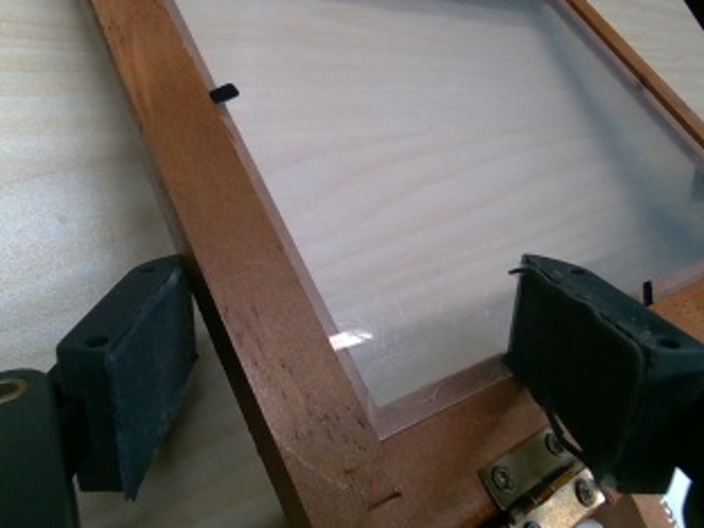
In terms of distance from the camera, does the spot at pixel [91, 262] exceed the spot at pixel [657, 411]? -> Yes
In terms of distance from the camera, does the spot at pixel [678, 213] exceed the spot at pixel [247, 330]? -> Yes
In terms of distance from the camera, does the spot at pixel [535, 104] exceed the spot at pixel [174, 98]? -> Yes
Estimate how far from the lens the spot at pixel [535, 141] is. -> Looks like 232 mm.
